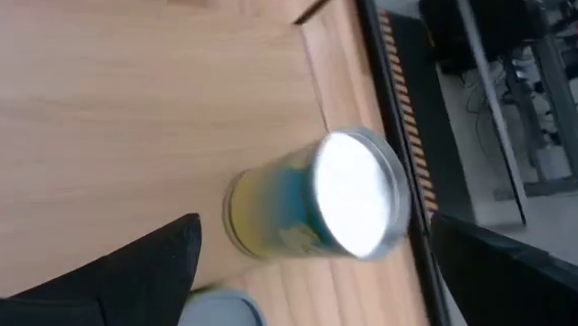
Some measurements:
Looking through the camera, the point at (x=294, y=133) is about 28.0 centimetres away.
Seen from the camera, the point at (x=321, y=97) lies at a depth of 37.1 centimetres.
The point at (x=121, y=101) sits 20.6 centimetres from the camera.
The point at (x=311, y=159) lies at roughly 15.9 centimetres from the camera.
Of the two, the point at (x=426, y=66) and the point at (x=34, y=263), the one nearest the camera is the point at (x=34, y=263).
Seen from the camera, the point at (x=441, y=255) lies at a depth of 9.9 centimetres.
